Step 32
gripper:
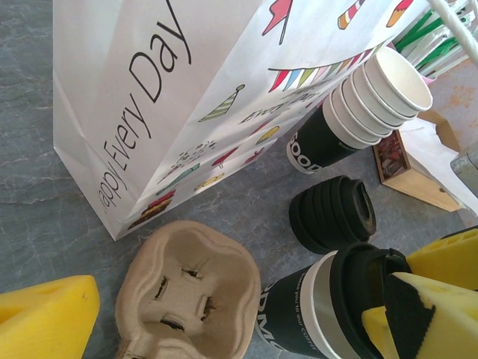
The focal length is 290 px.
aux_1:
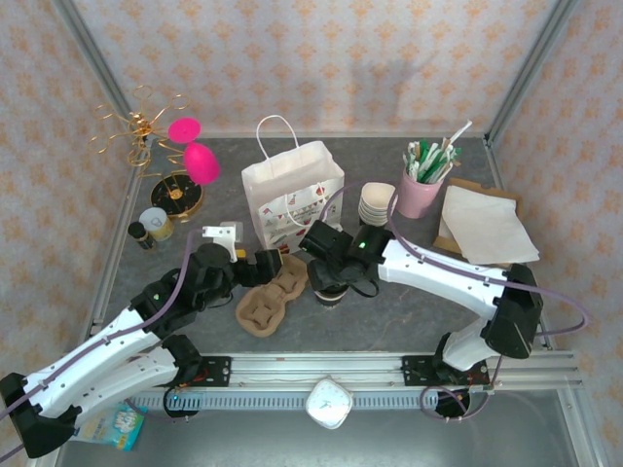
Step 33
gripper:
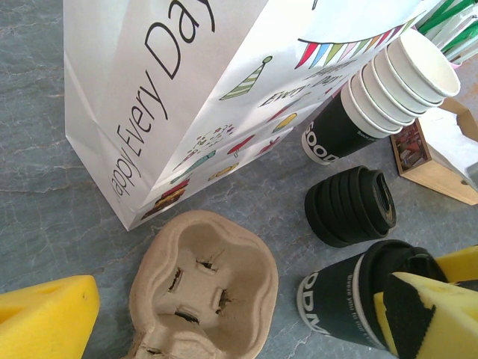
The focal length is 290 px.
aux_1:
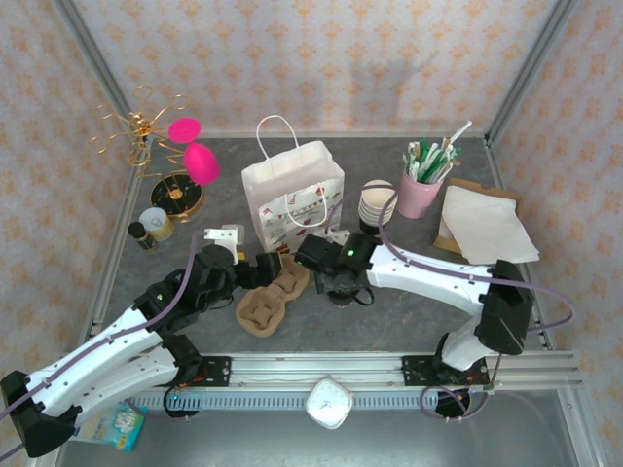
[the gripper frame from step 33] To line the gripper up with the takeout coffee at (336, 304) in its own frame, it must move 0.127 metres down.
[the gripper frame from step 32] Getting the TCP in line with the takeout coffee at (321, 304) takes 0.060 metres to the right and 0.100 metres down.
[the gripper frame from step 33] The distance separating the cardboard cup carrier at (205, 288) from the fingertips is 0.174 metres.
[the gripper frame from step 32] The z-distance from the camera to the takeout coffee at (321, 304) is 0.211 metres.
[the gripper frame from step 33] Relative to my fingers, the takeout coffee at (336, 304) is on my right.
